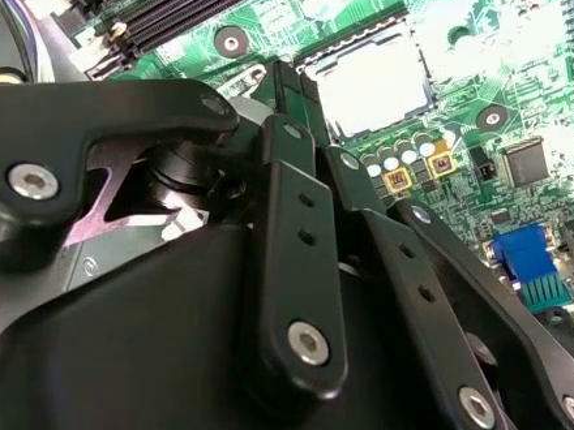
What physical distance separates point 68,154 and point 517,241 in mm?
218

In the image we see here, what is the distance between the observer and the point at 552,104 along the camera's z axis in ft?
0.672

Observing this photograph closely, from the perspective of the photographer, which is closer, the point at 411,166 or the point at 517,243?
the point at 411,166

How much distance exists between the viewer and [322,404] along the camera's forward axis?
67 mm

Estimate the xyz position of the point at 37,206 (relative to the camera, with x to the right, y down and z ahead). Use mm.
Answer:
(-34, -1, 68)

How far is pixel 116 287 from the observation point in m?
0.068

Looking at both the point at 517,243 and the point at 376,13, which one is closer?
the point at 376,13

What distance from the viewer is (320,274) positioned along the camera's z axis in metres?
0.082

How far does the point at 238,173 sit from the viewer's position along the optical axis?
11.8 centimetres

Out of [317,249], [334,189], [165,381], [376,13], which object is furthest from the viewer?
[376,13]

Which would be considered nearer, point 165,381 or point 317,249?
point 165,381

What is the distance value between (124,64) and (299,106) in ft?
0.206

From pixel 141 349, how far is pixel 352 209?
0.212ft

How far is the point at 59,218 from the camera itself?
70mm

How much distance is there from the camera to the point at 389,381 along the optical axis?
82mm

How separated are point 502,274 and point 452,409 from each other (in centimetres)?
20.1

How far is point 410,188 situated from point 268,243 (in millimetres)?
159

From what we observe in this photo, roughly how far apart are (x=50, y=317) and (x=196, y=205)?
0.059 meters

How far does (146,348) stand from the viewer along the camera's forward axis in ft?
0.208

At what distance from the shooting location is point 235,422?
0.062 meters

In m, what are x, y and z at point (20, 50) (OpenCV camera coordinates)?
(-0.090, -0.056, 0.166)

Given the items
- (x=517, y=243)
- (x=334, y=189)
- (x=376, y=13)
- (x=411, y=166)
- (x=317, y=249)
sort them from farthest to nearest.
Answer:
1. (x=517, y=243)
2. (x=411, y=166)
3. (x=376, y=13)
4. (x=334, y=189)
5. (x=317, y=249)

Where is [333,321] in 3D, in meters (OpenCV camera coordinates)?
(0.006, 0.015, 0.075)
